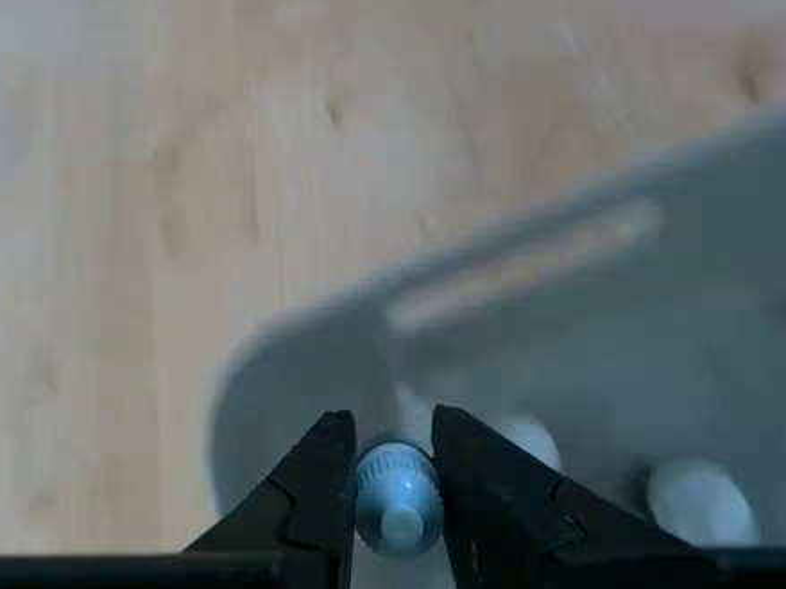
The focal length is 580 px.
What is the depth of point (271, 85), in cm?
23.9
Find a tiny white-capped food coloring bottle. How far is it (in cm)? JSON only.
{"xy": [394, 493], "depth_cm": 8.6}
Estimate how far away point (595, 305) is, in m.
0.173
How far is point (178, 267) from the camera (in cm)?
23.3
